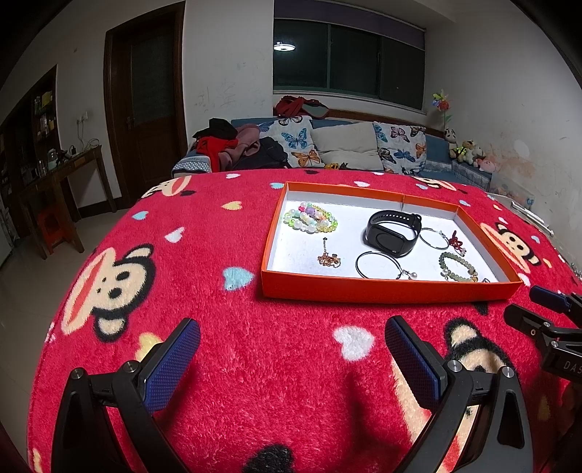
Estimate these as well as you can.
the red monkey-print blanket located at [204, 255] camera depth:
23cm
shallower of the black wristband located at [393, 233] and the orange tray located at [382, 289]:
The orange tray
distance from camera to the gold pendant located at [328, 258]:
23cm
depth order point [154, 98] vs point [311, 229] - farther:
Point [154, 98]
